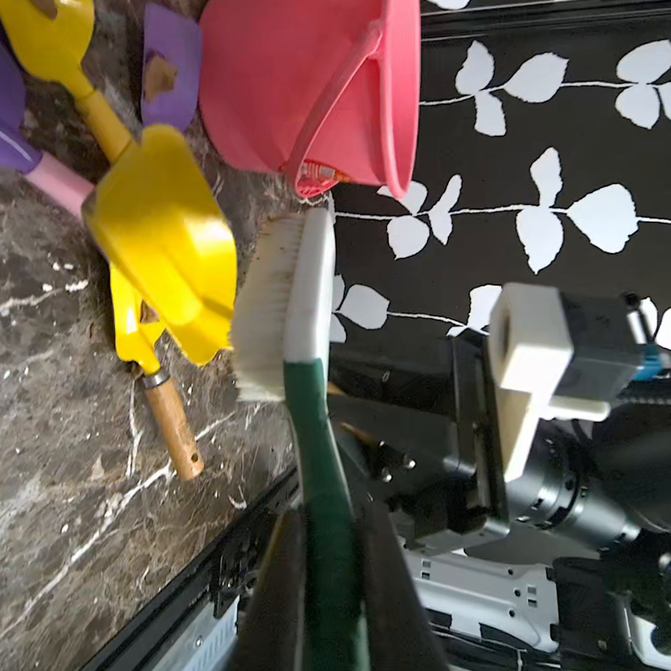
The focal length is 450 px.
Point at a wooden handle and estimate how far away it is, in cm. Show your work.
Pixel: (162, 395)
Endpoints: (159, 384), (194, 478)
Apparent size = sqrt((194 - 159)^2 + (478 - 384)^2) = 100 px
Actual size: about 7.8 cm
Depth = focal length * actual size / apparent size = 450 * 7.8 / 100 = 35.1 cm
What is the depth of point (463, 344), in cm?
24.6
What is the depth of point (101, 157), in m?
0.305
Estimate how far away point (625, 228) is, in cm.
75.3
